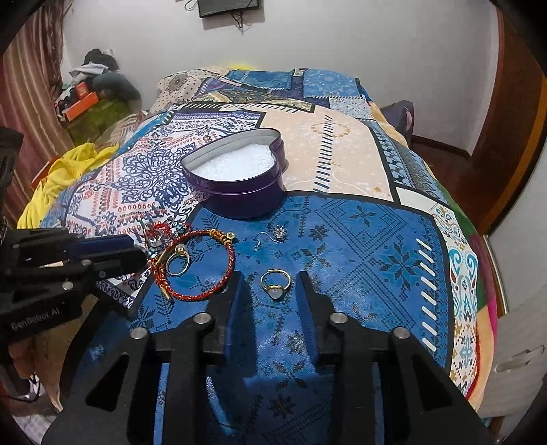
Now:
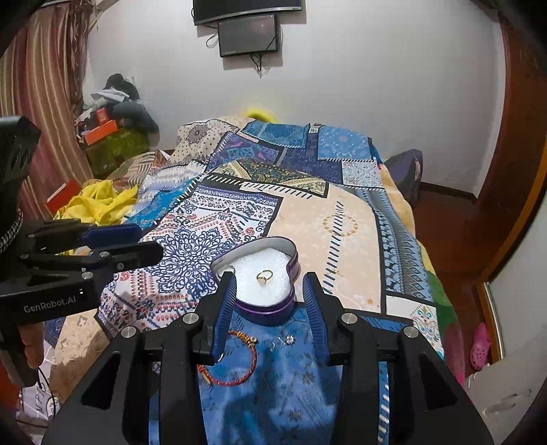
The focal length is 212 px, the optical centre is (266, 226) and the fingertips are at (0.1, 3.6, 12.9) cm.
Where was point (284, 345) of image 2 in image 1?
[273, 241]
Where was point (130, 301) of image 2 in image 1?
[90, 216]
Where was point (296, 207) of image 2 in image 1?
[280, 119]
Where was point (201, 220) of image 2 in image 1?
[178, 139]
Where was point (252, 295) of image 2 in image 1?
[227, 178]
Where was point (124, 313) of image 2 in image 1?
[82, 230]
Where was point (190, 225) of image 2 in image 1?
[165, 145]
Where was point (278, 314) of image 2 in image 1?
[262, 198]
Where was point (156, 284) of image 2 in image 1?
[120, 197]
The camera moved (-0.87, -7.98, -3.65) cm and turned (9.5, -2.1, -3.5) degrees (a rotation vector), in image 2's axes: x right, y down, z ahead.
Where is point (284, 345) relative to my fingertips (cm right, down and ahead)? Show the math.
Same point in image 1: (273, 241)
Lens distortion: too large to triangulate
Depth by eye ~ 18.0 cm
Right of the camera ~ 1.8 cm
Down from the camera ~ 11.4 cm
From the fingertips = (right, down, depth) - fingertips = (1.8, 11.4, 18.0) - (0.1, 3.6, 12.9) = (1.7, 7.8, 5.1) cm
Between the fingers? no
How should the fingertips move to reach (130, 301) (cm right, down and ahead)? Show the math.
Same point in image 1: (90, 216)
Lens distortion: too large to triangulate
Depth by eye ~ 19.1 cm
Right of the camera ~ -15.3 cm
Down from the camera ~ 8.5 cm
From the fingertips = (right, down, depth) - fingertips = (-15.3, 8.5, 19.1) - (0.1, 3.6, 12.9) = (-15.4, 4.9, 6.2) cm
Between the fingers? no
